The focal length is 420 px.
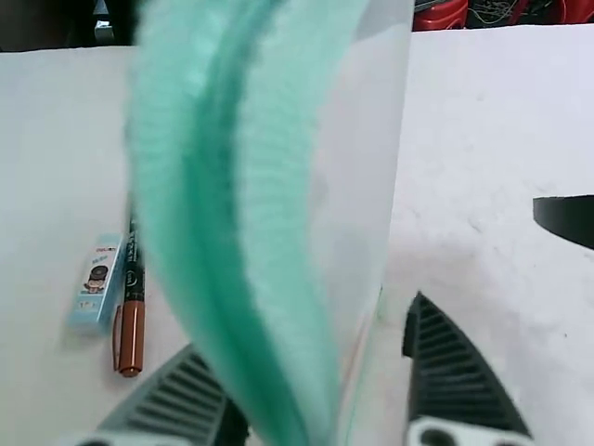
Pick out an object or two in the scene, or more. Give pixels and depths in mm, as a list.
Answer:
- small blue eraser (97,278): 247 mm
- brown pen (130,321): 236 mm

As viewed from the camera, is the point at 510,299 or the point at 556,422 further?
the point at 510,299

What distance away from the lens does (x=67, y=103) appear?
36.8 centimetres

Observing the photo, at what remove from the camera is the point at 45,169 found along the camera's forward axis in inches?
12.56

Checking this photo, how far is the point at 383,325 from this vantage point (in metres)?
0.247

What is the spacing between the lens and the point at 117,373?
0.746 feet

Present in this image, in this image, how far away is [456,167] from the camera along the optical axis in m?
0.343

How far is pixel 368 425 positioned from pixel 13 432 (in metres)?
0.178

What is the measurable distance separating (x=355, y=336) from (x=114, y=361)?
0.434ft

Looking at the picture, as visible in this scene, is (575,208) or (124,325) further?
(124,325)

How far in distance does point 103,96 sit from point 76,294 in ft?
0.690

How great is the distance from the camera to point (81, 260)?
27.1 cm

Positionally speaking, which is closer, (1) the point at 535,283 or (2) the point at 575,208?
(2) the point at 575,208

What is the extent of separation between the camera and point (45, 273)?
0.264 m

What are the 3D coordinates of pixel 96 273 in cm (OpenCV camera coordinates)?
(-11.9, 2.9, 24.9)

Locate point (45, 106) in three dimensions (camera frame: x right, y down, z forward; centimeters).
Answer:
(-22.0, -10.3, 36.5)

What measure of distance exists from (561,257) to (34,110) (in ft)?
1.418

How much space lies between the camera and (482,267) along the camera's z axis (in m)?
0.283
